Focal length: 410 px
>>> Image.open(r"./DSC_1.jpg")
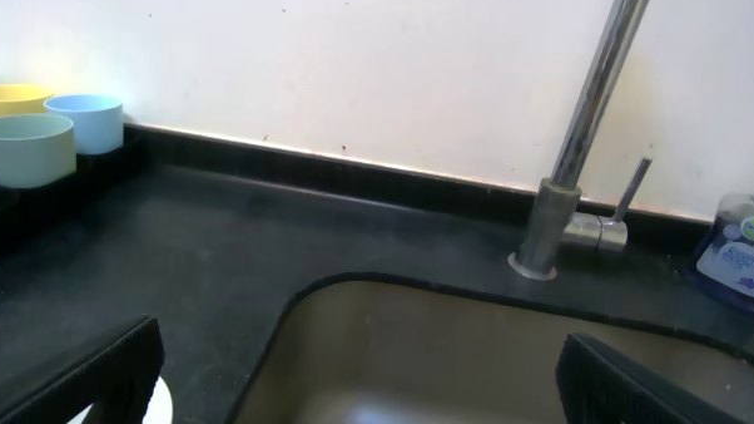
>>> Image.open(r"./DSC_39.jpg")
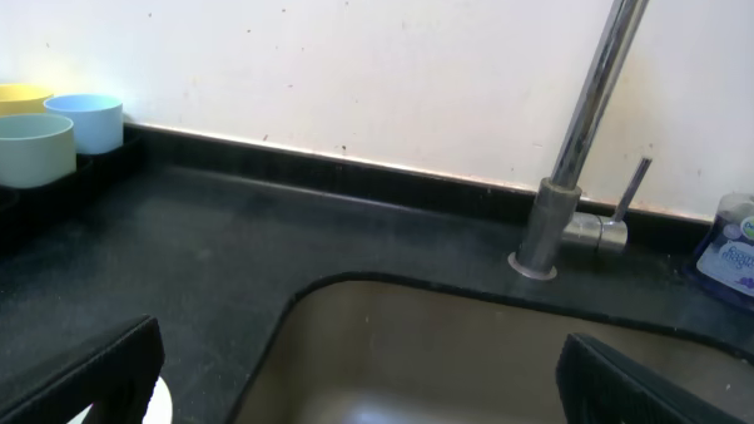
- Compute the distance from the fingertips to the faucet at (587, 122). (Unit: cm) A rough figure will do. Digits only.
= 34
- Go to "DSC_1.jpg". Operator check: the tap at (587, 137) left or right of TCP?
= right
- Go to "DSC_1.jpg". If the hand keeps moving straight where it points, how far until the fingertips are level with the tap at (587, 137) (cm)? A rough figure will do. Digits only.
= 27
